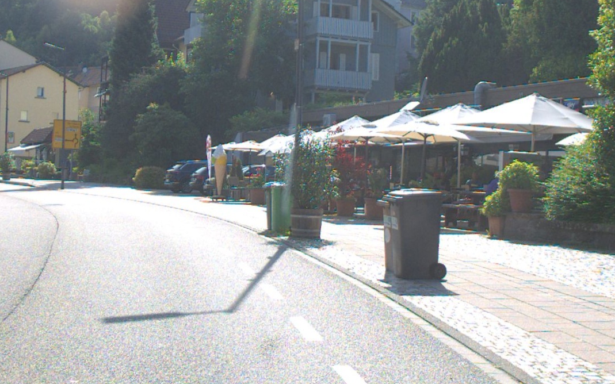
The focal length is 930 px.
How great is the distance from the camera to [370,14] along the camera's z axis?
61.5 m

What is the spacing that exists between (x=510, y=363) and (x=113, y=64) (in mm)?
63632

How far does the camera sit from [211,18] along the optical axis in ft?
187

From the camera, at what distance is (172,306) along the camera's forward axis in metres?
9.15

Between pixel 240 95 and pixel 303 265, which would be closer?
pixel 303 265

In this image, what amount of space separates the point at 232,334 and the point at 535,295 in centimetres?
398

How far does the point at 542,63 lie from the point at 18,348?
149ft

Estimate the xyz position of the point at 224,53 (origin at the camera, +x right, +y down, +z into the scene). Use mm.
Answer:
(-5200, -8230, 57270)

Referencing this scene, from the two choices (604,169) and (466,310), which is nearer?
(466,310)

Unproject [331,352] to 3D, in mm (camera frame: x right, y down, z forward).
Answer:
(178, 1156, 7156)

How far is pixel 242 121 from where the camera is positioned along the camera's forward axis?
169ft

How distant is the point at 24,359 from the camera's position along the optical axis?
6688mm

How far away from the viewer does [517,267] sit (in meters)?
12.8

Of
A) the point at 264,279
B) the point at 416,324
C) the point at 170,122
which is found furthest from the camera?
the point at 170,122

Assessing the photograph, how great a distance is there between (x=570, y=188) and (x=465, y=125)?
6.58 meters

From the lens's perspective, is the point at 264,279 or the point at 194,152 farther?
the point at 194,152

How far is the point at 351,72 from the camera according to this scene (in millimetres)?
60842

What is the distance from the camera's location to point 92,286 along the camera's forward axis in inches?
411

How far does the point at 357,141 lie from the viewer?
26.2 metres

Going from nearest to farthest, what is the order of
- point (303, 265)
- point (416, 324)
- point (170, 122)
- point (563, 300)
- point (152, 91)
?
1. point (416, 324)
2. point (563, 300)
3. point (303, 265)
4. point (170, 122)
5. point (152, 91)

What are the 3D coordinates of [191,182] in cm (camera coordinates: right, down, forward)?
(-575, -45, 4567)

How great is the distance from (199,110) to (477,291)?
47213 mm

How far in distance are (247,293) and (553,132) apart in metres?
15.5
